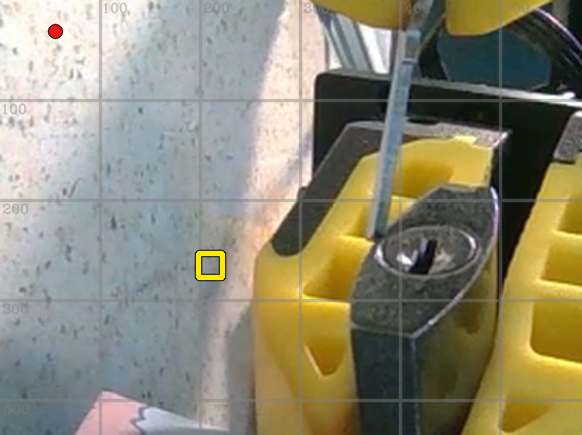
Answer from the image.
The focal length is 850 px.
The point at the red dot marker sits 23.6 cm from the camera.
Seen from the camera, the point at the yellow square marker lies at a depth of 34.4 cm.
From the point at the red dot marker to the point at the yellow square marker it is 13.0 cm.
